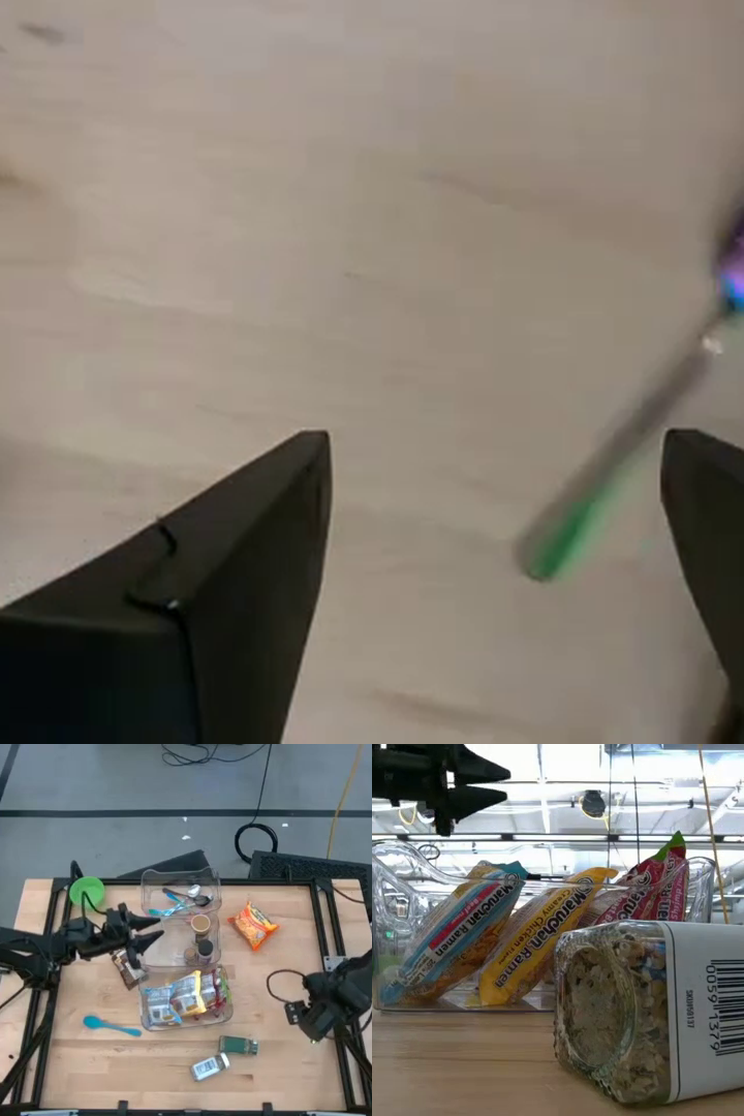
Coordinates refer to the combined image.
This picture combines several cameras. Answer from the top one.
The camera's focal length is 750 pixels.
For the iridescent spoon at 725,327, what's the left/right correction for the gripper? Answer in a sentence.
My estimate is 65 mm right.

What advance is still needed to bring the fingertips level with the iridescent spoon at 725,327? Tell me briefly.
About 80 mm, forward only.

